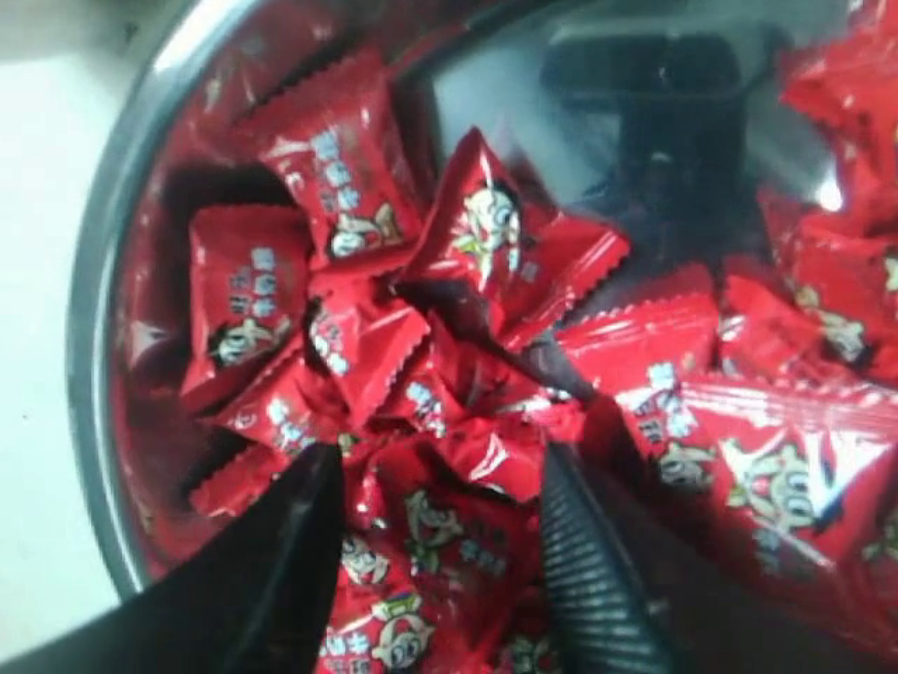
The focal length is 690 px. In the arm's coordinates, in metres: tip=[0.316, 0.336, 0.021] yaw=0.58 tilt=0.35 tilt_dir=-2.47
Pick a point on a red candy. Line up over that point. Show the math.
Red candy: pixel (247, 270)
Spot straight below the gripper: (464, 454)
Error right in the image ≈ -0.044 m
Error up in the image ≈ 0.031 m
Image right, in the arm's axes = (cos(yaw), sin(yaw)) = (cos(0.58), sin(0.58)) = (0.836, 0.548)
Image up, in the arm's axes = (-sin(yaw), cos(yaw)) = (-0.548, 0.836)
Move = error right * image right + error up * image up = -0.044 * (0.836, 0.548) + 0.031 * (-0.548, 0.836) = (-0.054, 0.002) m
New position = tip + move = (0.316, 0.336) + (-0.054, 0.002) = (0.262, 0.338) m
Length of the move = sqrt((-0.054)^2 + 0.002^2) = 0.054 m
Lined up to begin with (within 0.02 m)? 0.054 >= 0.02, so no
